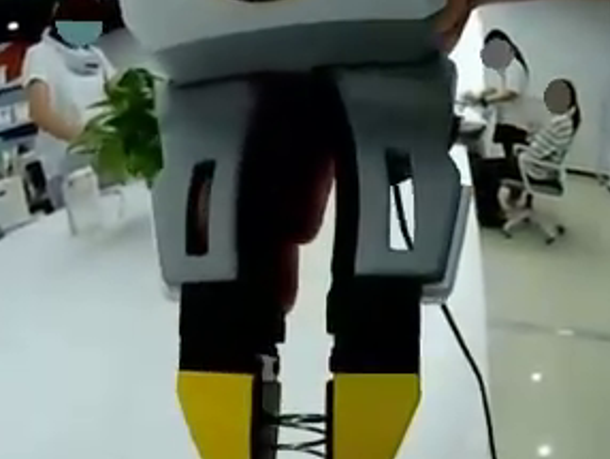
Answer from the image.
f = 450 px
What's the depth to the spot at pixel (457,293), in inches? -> 21.7
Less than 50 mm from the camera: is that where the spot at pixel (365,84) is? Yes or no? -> no
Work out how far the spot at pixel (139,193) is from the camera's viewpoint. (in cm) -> 131.3
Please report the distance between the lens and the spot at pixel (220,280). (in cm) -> 10.9
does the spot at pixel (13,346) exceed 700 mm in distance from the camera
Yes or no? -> no
